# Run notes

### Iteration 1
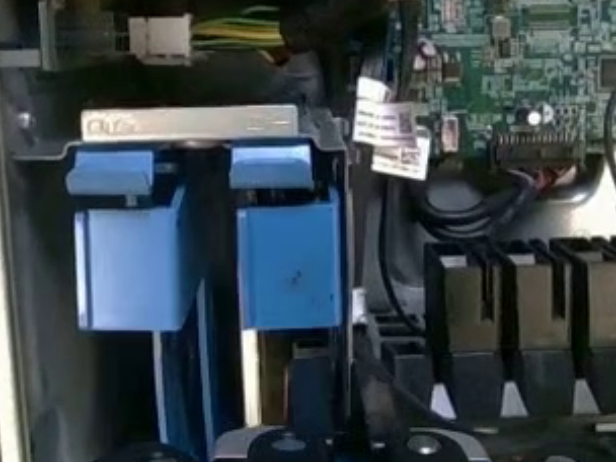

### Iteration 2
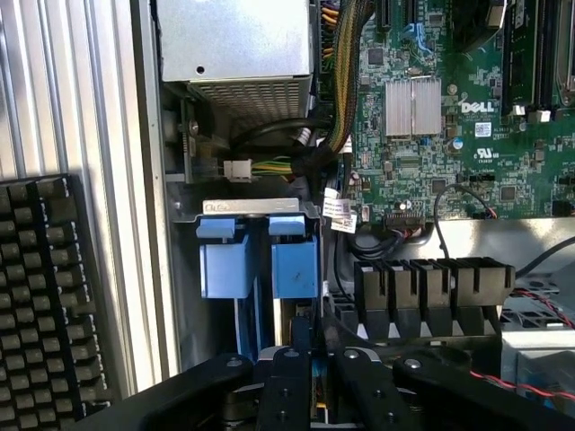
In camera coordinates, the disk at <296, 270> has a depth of 16.7 centimetres.
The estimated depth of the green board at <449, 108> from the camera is 28.9 centimetres.
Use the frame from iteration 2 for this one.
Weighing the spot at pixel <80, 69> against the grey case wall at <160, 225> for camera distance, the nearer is the grey case wall at <160, 225>.

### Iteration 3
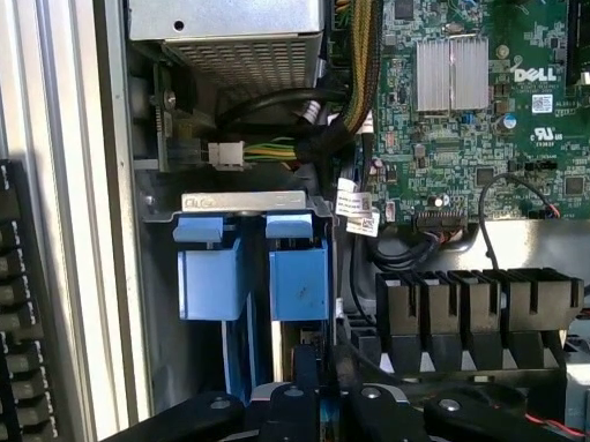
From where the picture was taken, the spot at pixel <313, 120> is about 29.8 centimetres away.
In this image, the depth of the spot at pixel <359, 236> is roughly 30.6 centimetres.
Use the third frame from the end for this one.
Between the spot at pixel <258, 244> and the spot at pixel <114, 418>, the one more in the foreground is the spot at pixel <258, 244>.
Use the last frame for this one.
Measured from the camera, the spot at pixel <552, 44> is 28.7 centimetres away.
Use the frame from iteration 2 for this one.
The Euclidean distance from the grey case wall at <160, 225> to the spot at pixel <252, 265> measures 5.3 centimetres.
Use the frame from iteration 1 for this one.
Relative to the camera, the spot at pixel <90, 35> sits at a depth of 17.3 centimetres.
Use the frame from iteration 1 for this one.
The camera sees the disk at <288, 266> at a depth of 17.0 centimetres.
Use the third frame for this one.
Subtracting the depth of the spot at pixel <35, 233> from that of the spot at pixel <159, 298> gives -14.9 centimetres.
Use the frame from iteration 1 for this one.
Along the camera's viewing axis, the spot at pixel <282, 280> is 17.0 centimetres out.
